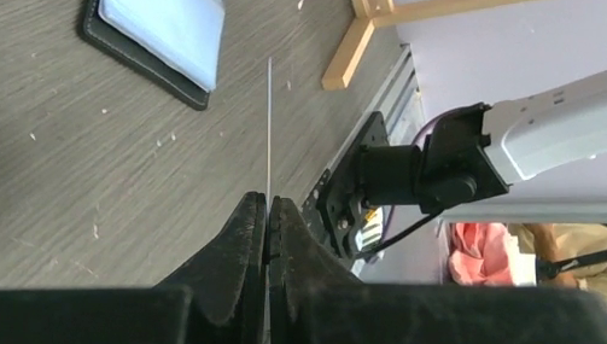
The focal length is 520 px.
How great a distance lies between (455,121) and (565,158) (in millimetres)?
100

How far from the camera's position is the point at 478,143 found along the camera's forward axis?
0.469 meters

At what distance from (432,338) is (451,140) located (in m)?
0.475

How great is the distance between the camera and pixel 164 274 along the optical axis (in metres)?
0.298

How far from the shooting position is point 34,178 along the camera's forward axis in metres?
0.224

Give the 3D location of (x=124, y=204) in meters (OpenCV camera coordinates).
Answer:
(-0.095, 0.017, 0.273)

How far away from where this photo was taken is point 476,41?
2.503 ft

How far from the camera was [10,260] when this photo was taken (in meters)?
0.214

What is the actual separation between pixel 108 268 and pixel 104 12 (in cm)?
12.9

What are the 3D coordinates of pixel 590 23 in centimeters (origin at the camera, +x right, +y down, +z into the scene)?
(38.1, -19.8, 70.0)

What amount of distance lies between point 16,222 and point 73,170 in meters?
0.037

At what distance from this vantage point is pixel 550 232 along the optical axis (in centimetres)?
153.2

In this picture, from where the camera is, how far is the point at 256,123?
39.4 centimetres

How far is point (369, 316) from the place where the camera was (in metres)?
0.034

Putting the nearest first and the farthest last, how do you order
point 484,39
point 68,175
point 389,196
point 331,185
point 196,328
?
1. point 196,328
2. point 68,175
3. point 331,185
4. point 389,196
5. point 484,39

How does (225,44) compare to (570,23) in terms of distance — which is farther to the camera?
(570,23)

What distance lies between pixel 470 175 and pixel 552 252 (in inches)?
46.53

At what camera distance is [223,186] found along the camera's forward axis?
35.4 cm

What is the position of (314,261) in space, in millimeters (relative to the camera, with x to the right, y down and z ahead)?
(2, 16, 95)

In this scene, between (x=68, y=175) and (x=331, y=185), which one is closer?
(x=68, y=175)

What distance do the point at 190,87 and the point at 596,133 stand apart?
32.1 centimetres

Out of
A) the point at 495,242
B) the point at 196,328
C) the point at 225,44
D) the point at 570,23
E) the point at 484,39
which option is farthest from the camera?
the point at 495,242

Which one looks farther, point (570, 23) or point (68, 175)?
point (570, 23)
